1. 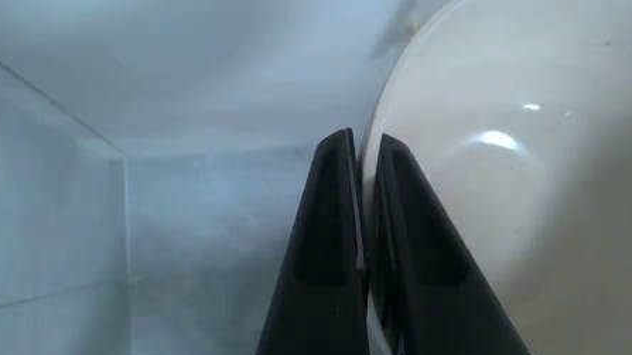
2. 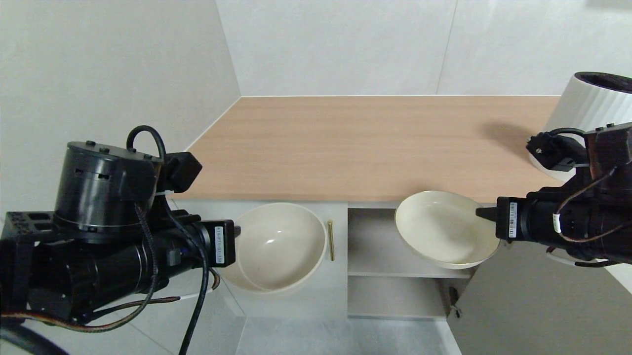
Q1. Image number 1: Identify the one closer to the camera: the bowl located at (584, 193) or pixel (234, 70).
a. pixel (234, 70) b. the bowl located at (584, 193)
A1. b. the bowl located at (584, 193)

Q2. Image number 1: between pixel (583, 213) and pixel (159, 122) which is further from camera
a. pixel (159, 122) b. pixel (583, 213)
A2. a. pixel (159, 122)

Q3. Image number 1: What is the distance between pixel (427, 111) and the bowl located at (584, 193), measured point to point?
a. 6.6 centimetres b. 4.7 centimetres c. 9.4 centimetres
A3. a. 6.6 centimetres

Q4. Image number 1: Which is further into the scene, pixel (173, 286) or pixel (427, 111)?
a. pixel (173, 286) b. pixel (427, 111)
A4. a. pixel (173, 286)

